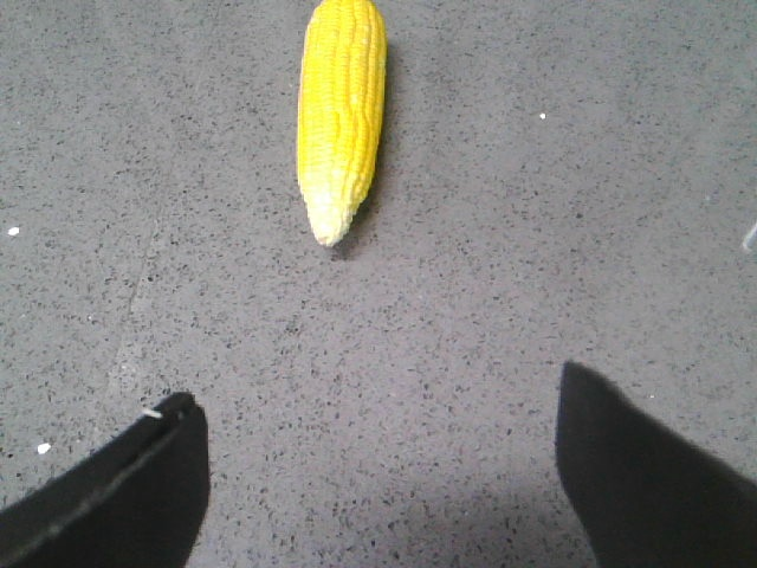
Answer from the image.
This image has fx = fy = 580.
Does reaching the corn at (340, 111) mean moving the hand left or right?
left
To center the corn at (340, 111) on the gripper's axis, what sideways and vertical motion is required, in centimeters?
left 2.3 centimeters, then up 4.1 centimeters
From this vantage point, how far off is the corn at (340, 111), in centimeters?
~31.4 centimeters
